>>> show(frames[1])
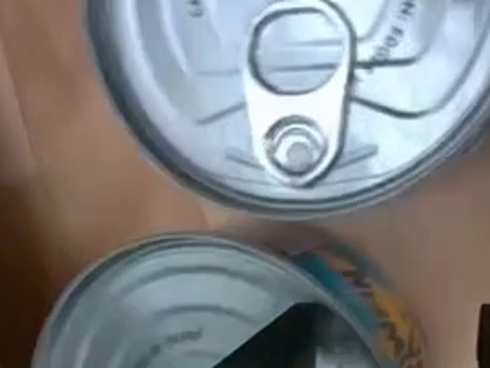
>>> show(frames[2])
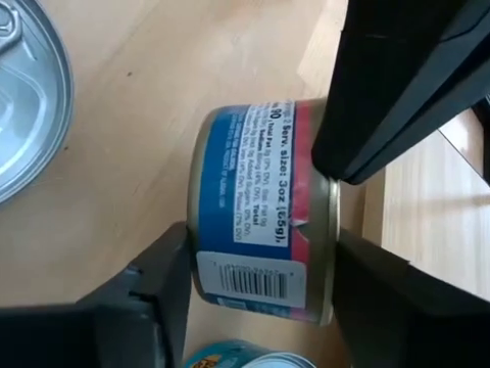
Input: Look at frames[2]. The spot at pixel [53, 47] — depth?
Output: The camera is 10.3 centimetres from the spot at pixel [53, 47].
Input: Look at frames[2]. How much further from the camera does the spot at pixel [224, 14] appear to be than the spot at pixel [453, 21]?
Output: Depth difference is 12.9 centimetres.
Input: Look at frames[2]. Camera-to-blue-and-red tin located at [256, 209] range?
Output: The depth is 9.3 centimetres.
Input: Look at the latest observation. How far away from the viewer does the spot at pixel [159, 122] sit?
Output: Depth: 15.7 centimetres.
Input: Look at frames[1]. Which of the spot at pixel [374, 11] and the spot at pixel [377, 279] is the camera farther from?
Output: The spot at pixel [377, 279].
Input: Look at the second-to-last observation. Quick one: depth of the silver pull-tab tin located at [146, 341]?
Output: 12.5 centimetres.
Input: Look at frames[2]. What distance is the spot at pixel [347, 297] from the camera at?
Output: 8.6 centimetres or so.
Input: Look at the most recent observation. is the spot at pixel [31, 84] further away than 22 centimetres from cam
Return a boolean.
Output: False
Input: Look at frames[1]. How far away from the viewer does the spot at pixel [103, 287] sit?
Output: I'd estimate 12.7 centimetres.
